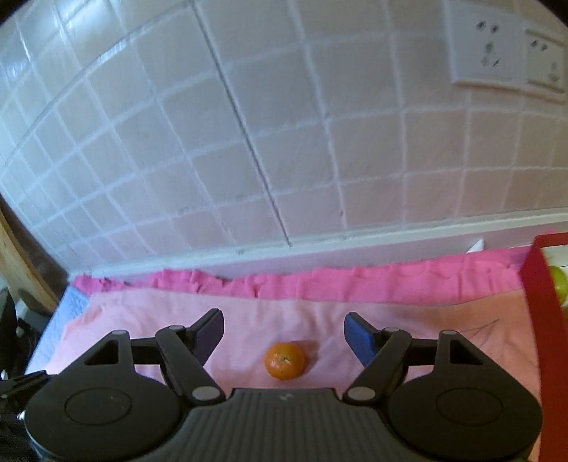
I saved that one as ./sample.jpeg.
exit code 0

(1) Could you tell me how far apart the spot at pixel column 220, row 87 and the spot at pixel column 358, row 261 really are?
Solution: 27.5 cm
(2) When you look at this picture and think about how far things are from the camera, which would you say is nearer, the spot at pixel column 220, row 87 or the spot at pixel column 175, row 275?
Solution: the spot at pixel column 220, row 87
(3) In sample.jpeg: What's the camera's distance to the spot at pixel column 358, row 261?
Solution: 35.7 cm
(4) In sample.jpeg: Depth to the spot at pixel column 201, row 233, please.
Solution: 37.4 cm
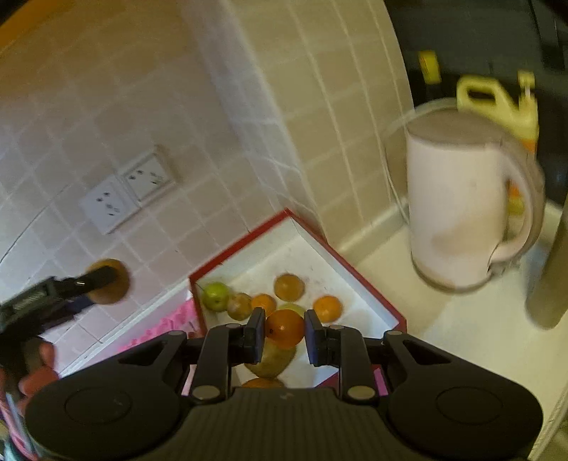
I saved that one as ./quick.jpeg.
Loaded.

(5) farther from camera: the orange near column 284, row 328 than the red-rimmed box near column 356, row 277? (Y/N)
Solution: N
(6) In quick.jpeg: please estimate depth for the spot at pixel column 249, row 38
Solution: 24.2 cm
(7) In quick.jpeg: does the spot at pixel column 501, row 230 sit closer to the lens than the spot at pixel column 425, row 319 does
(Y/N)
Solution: Y
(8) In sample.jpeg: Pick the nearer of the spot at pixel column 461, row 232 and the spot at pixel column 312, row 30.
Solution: the spot at pixel column 312, row 30
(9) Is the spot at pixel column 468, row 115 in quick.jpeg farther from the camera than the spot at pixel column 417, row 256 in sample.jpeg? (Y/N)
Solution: N
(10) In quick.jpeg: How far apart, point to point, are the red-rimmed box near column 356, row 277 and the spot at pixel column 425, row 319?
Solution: 13.7 cm
